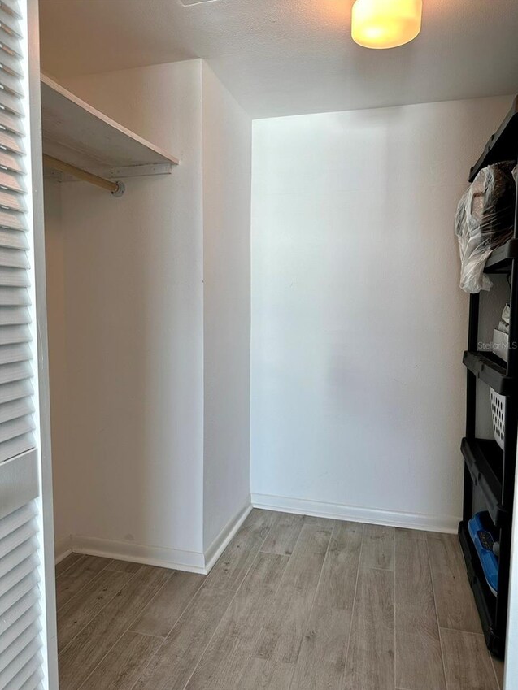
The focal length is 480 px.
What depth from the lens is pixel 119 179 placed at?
211cm

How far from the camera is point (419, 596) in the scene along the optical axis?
2000 millimetres

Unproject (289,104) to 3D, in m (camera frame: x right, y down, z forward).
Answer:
(0.16, -1.22, 2.43)

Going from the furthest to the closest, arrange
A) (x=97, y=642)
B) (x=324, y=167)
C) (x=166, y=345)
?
1. (x=324, y=167)
2. (x=166, y=345)
3. (x=97, y=642)

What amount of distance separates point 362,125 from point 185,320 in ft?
4.65

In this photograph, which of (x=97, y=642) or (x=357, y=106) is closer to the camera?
(x=97, y=642)

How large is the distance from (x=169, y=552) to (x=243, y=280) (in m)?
1.42

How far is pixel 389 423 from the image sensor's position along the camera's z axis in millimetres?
2596

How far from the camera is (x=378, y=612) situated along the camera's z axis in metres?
1.90

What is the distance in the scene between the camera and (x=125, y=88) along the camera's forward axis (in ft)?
6.98

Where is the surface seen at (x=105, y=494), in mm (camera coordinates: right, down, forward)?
(-742, 723, 2302)

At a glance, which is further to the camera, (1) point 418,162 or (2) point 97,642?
(1) point 418,162

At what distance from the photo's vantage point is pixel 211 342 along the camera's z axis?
2.18m

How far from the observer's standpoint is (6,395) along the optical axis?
0.93 m

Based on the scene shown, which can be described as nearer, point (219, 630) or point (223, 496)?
point (219, 630)

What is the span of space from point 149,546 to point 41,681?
123cm

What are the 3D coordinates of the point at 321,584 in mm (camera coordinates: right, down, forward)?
(273, 1046, 2080)

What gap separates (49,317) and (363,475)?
183cm

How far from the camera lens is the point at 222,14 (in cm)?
168

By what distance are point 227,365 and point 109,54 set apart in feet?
4.76

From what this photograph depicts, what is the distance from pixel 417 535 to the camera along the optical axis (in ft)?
8.24

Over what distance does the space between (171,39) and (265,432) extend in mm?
1989

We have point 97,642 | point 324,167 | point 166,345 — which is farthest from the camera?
point 324,167
